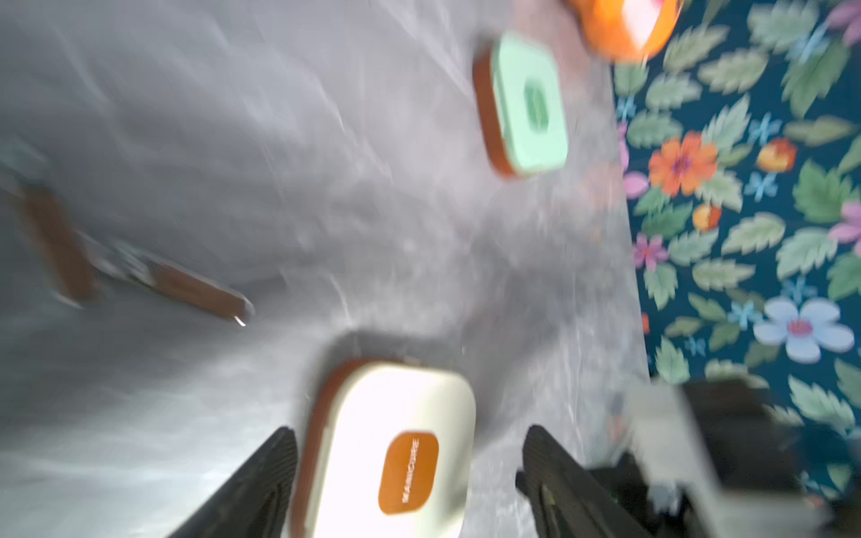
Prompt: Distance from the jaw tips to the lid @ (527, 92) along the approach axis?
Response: About 9.8 inches.

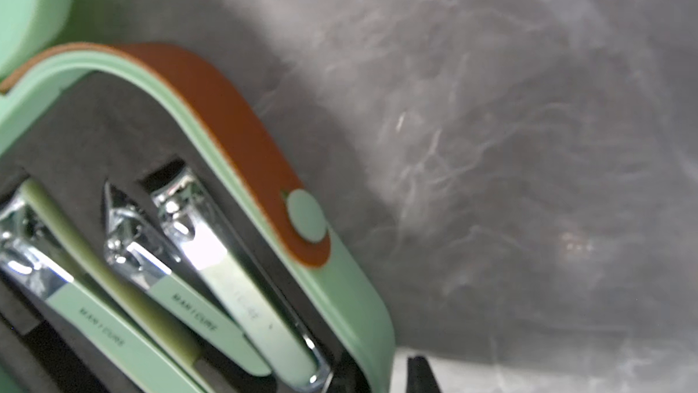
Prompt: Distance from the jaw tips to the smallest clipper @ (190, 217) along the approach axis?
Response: About 0.3 inches.

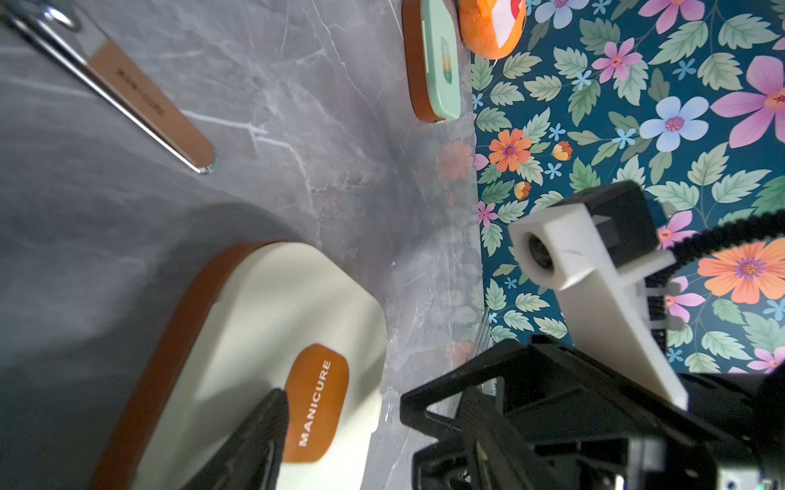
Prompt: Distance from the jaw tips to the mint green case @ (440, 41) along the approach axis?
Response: About 9.9 inches.

